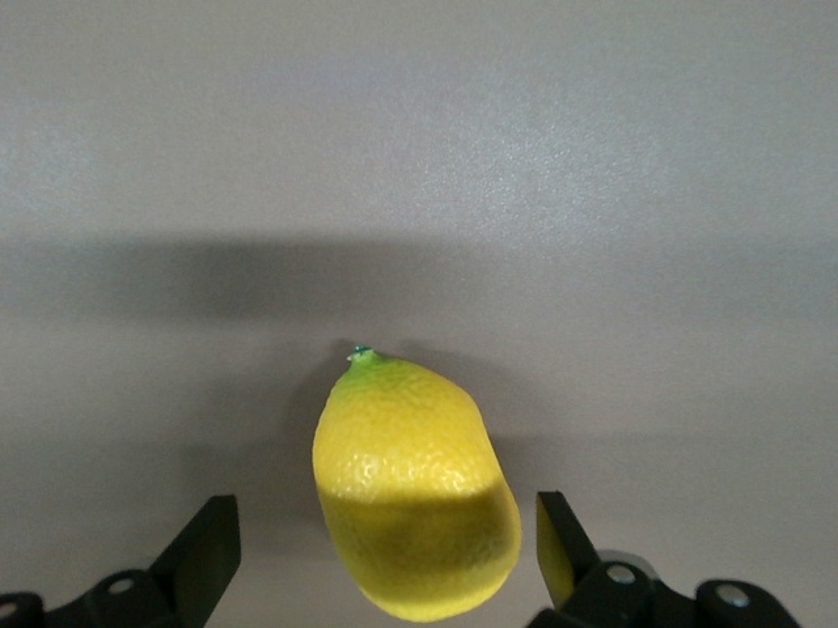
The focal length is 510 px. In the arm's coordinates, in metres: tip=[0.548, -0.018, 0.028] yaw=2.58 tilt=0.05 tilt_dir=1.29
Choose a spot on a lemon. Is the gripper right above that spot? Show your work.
Lemon: at (407, 459)
Going straight down, the gripper lands at: (388, 500)
Gap right in the picture ≈ 0.007 m
Gap up in the picture ≈ 0.023 m
Picture right, in the arm's axes = (cos(yaw), sin(yaw)) = (cos(2.58), sin(2.58)) = (-0.846, 0.533)
Picture up, in the arm's axes = (-sin(yaw), cos(yaw)) = (-0.533, -0.846)
Move = gap right × picture right + gap up × picture up = 0.007 × (-0.846, 0.533) + 0.023 × (-0.533, -0.846) = (-0.018, -0.016) m
New position = tip + move = (0.548, -0.018) + (-0.018, -0.016) = (0.530, -0.034) m
Distance to move = √((-0.018)² + (-0.016)²) = 0.024 m
Lined up (within 0.02 m)? 0.024 ≥ 0.02, so no
